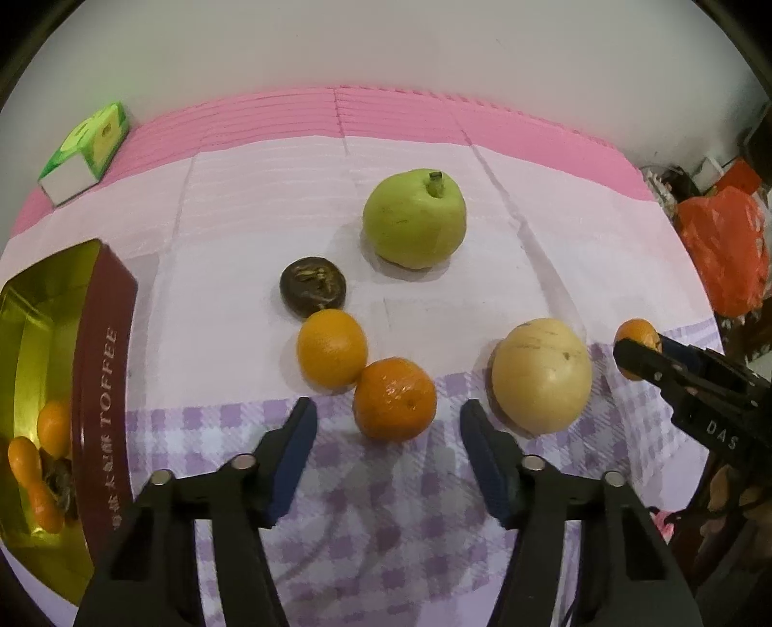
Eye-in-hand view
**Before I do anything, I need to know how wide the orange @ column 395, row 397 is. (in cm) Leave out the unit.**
3.9

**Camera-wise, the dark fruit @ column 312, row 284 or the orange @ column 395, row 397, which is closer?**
orange

